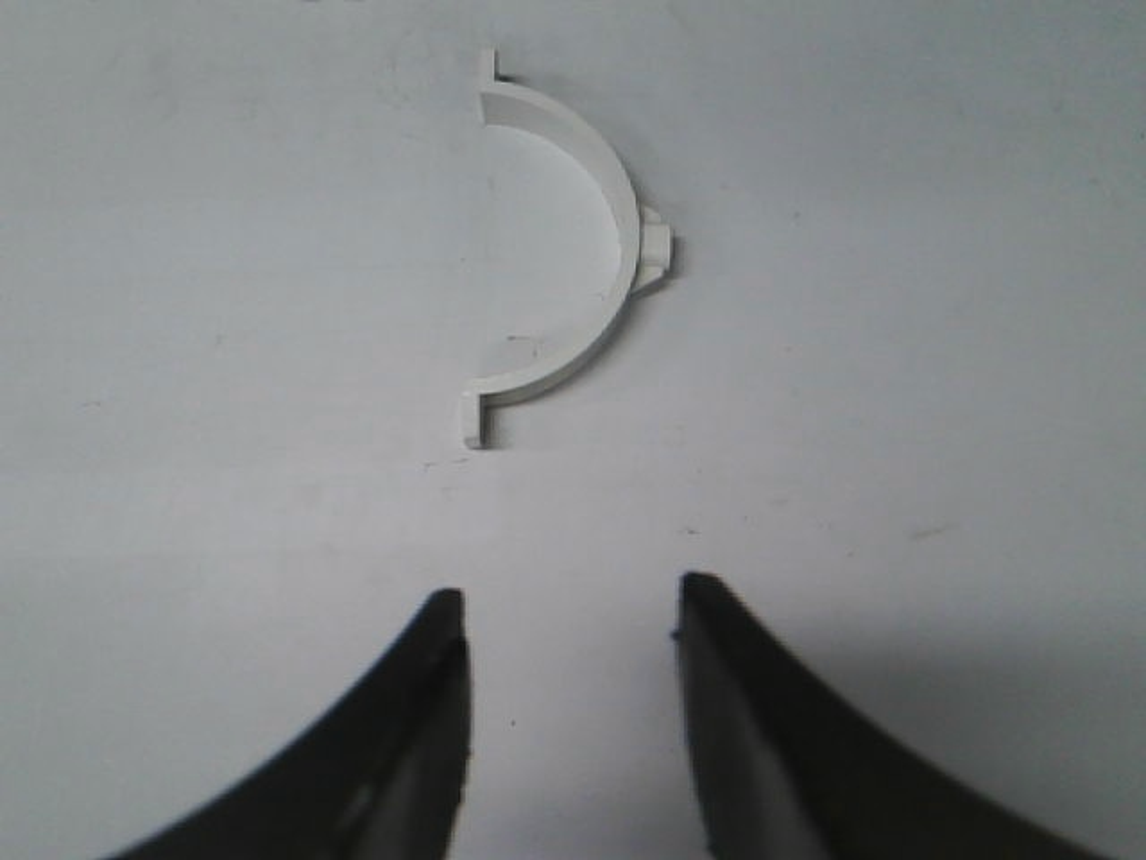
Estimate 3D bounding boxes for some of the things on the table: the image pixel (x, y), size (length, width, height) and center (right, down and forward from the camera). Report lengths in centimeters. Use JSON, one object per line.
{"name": "white semicircular plastic bracket", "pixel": [645, 240], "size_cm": [14.9, 7.4, 1.5], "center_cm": [-0.2, -6.7, 32.9]}

